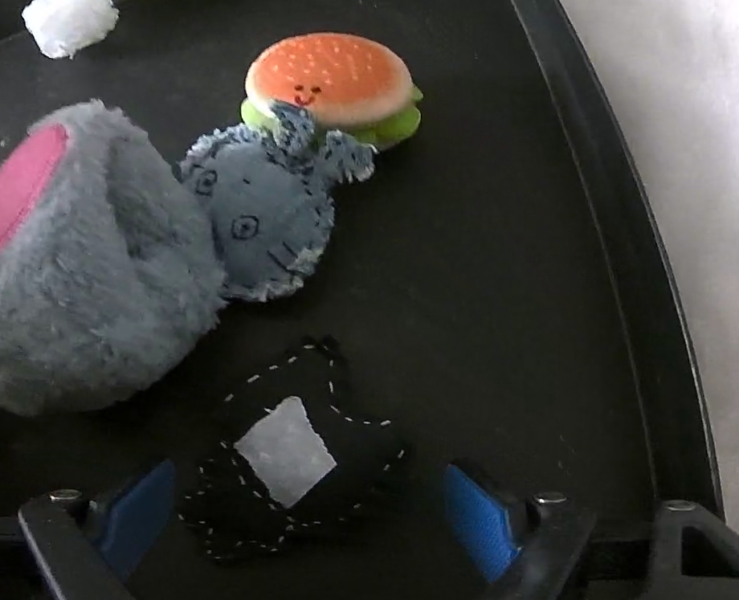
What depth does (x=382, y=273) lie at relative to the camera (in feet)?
0.610

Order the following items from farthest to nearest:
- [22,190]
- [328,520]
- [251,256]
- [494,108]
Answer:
1. [494,108]
2. [251,256]
3. [328,520]
4. [22,190]

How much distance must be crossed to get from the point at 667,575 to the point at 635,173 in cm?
13.0

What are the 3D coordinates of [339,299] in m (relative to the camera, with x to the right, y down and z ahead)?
(-0.009, 0.000, 0.183)

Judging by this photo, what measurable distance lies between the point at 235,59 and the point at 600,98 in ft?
0.475

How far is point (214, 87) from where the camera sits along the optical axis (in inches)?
8.86

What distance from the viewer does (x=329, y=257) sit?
0.189 meters

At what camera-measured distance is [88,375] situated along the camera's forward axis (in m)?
0.136

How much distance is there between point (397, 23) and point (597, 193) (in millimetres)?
112

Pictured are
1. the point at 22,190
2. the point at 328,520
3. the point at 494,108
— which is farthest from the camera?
the point at 494,108

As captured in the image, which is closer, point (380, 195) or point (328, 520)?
point (328, 520)

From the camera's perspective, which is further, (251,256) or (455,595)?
(251,256)

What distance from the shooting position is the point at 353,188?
19.9cm

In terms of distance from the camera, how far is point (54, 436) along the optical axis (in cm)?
16.6

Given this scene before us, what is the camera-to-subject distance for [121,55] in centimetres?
23.9

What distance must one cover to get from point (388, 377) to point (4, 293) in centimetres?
10.7

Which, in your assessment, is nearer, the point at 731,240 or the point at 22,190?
the point at 22,190

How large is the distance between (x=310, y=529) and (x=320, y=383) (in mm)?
40

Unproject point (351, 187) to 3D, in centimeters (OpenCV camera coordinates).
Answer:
(-0.6, -3.8, 19.9)

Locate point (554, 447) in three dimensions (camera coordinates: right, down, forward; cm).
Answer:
(5.3, 4.1, 16.1)

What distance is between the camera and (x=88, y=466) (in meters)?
0.162

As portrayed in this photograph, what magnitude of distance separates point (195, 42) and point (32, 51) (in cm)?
9.5

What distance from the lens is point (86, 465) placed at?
0.162m
